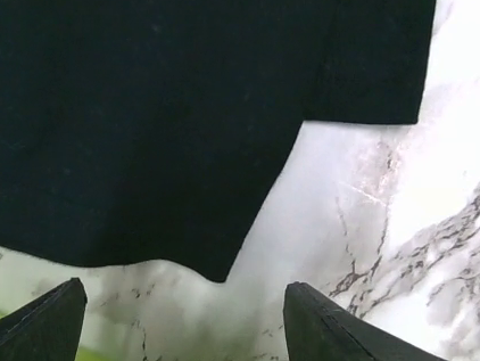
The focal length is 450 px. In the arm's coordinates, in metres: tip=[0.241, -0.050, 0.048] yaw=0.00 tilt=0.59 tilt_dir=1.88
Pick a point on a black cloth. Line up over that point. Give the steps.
Black cloth: pixel (100, 113)
Spot straight below the gripper: (205, 261)
Error right in the image ≈ -0.032 m
Error up in the image ≈ 0.058 m
Image right, in the arm's axes = (cos(yaw), sin(yaw)) = (cos(0.00), sin(0.00)) = (1.000, 0.000)
Image up, in the arm's axes = (-sin(yaw), cos(yaw)) = (0.000, 1.000)
Move = error right × image right + error up × image up = -0.032 × (1.000, 0.000) + 0.058 × (0.000, 1.000) = (-0.032, 0.058) m
New position = tip + move = (0.241, -0.050) + (-0.032, 0.058) = (0.209, 0.008) m
Length of the move = √((-0.032)² + 0.058²) = 0.066 m
Lined up to begin with (within 0.02 m)? 0.066 ≥ 0.02, so no
